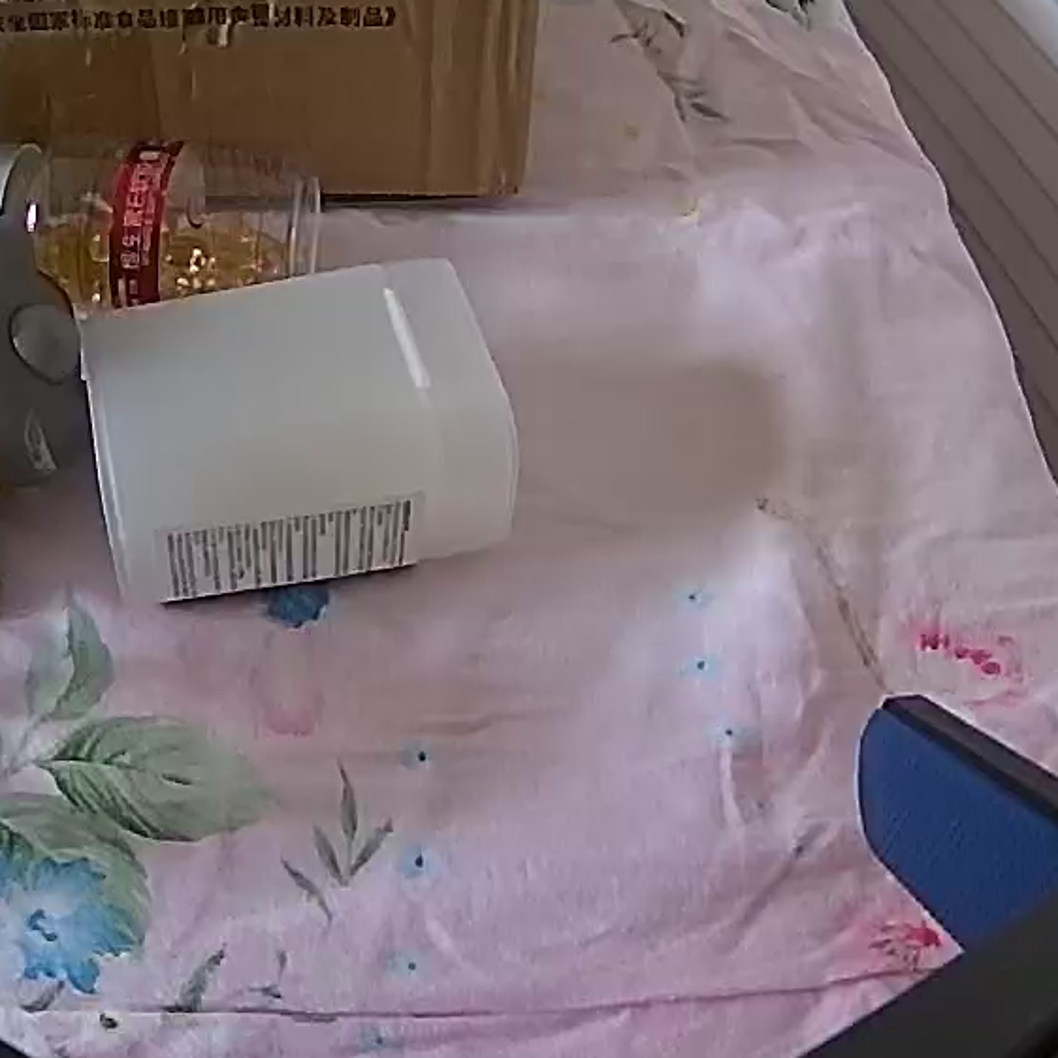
Is the width of the frosted white container at 330,420 larger than 200mm? Reply YES or NO.
NO
Is it left or right that the frosted white container at 330,420 needs to move in order to be horizontally centred in the image?
right
